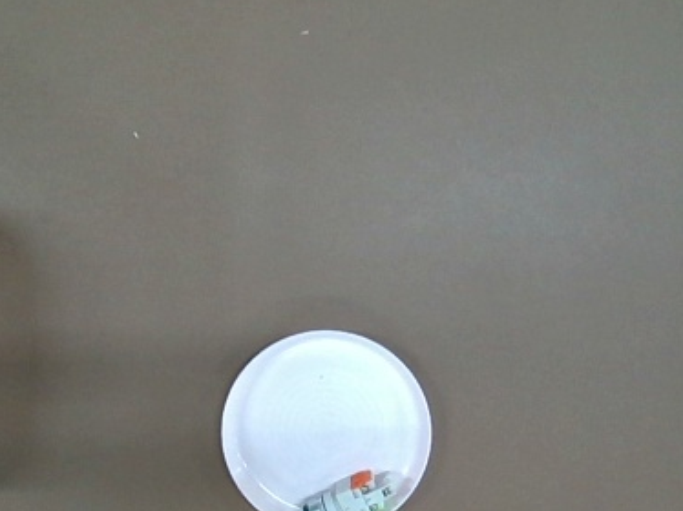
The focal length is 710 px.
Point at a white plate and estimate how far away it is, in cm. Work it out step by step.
Pixel: (325, 407)
Edges: (221, 432), (430, 432)
Span in pixels = 430 - 221 = 209 px
Real span ≈ 18.3 cm
Depth = focal length · real span / span in pixels = 710 · 18.3 / 209 = 62.2 cm
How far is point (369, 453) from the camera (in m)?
0.631
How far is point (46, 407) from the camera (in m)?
0.638
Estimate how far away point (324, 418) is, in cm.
62.9
